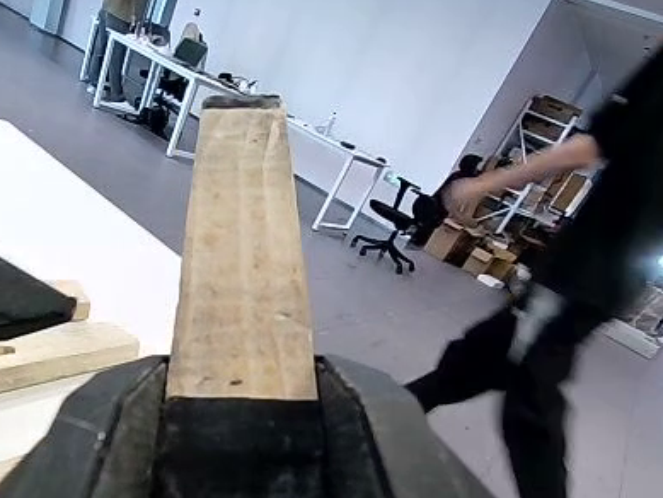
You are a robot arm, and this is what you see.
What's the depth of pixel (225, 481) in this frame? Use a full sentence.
Looking through the camera, pixel (225, 481) is about 7.3 cm away.
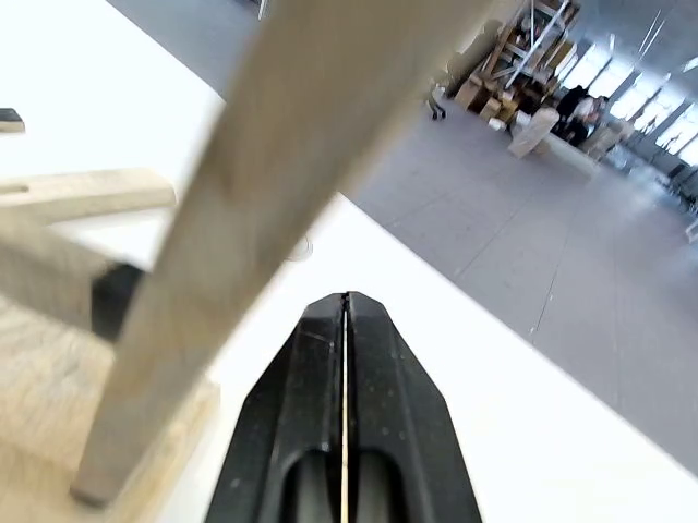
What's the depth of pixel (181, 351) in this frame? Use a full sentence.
Looking through the camera, pixel (181, 351) is about 7.1 cm away.
